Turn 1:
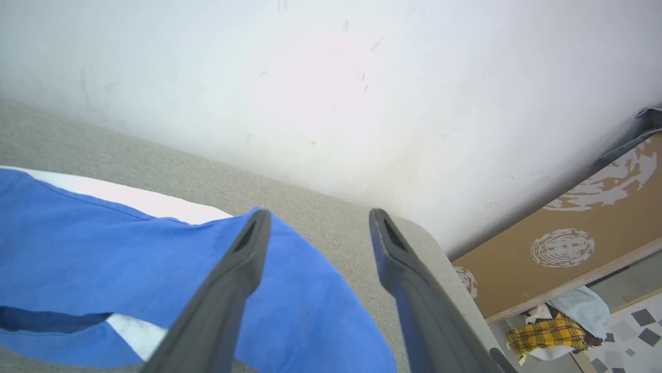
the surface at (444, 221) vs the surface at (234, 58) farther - the surface at (444, 221)
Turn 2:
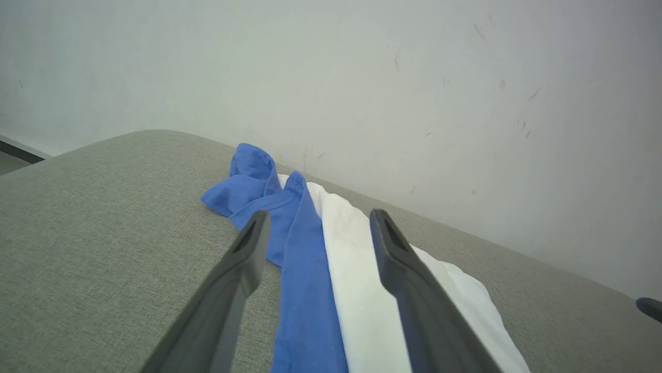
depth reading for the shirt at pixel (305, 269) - 9.0in
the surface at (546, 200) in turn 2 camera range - 21.5in
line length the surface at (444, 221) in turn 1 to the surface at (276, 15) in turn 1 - 30.0in
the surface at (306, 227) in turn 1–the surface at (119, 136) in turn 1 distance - 11.1in
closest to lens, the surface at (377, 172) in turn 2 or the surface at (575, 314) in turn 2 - the surface at (575, 314) in turn 2
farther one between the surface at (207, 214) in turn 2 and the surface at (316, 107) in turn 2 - the surface at (316, 107) in turn 2
